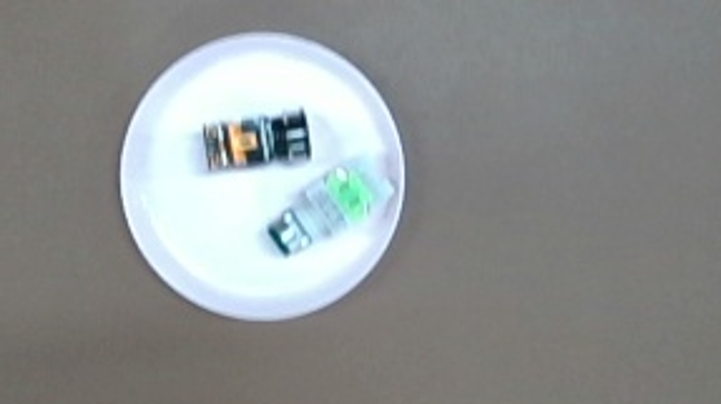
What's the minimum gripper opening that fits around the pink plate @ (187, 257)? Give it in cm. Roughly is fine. 18
